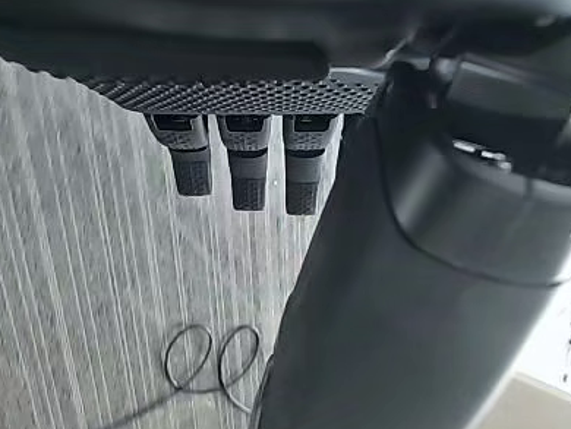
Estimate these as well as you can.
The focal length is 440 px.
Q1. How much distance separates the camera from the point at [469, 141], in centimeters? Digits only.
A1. 6.1

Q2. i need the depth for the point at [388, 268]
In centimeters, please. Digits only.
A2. 6.9

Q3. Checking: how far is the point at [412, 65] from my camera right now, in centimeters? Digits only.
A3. 6.4

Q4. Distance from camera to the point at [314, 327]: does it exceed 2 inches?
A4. yes

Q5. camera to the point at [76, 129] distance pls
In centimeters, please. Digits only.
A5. 60.6

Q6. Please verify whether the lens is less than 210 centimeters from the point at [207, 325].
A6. yes

